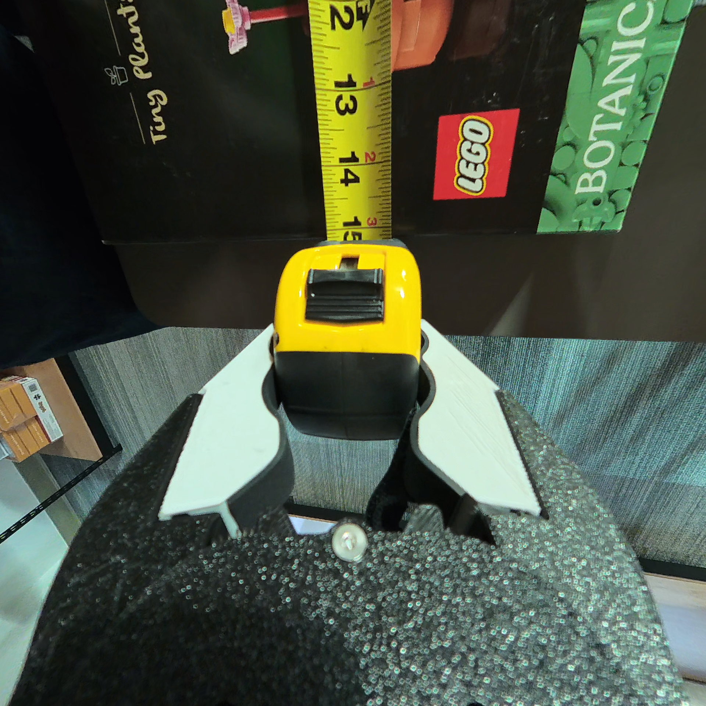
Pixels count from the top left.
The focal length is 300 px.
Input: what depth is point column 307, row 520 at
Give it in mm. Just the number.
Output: 1279
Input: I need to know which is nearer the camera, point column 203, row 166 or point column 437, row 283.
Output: point column 203, row 166
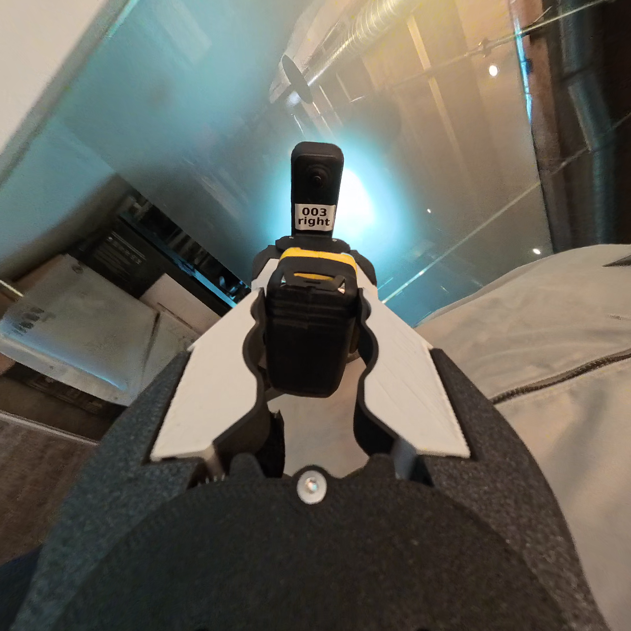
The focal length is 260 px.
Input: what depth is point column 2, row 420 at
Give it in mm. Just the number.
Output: 886
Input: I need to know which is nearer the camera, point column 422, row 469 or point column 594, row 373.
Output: point column 422, row 469
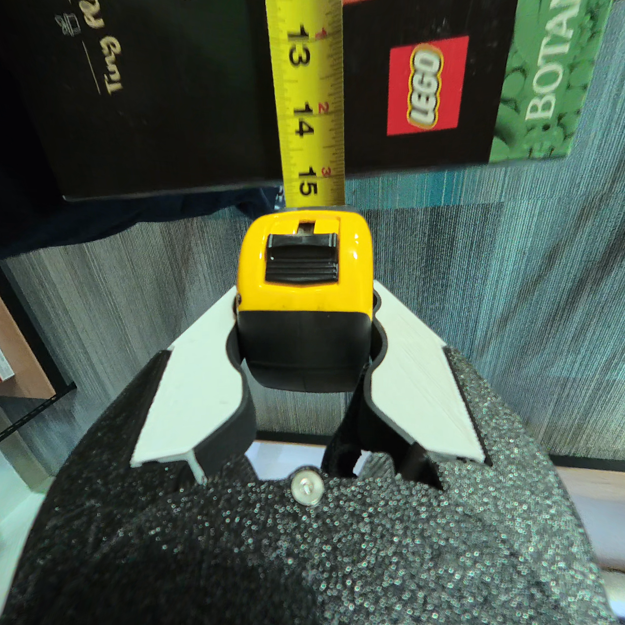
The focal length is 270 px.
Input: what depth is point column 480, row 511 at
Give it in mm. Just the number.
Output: 51
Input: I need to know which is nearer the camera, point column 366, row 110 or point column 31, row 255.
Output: point column 366, row 110
